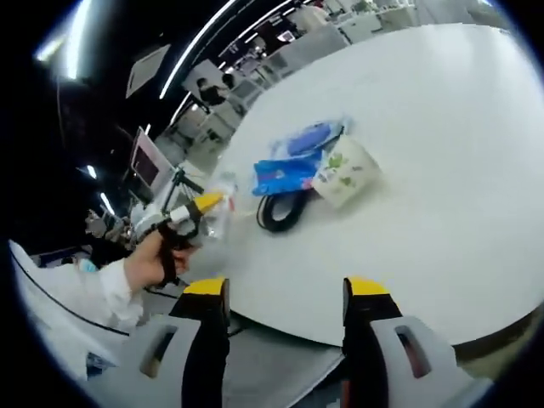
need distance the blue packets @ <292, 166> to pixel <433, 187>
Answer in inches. 9.1 inches
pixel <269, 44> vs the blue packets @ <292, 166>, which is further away pixel <269, 44>
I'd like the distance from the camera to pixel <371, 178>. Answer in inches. 8.2 inches
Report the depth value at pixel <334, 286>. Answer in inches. 7.5 inches
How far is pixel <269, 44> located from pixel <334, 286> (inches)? 126.0 inches
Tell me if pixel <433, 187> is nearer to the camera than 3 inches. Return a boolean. false
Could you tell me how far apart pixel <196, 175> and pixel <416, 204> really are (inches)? 88.7 inches
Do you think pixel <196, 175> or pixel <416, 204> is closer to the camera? pixel <416, 204>
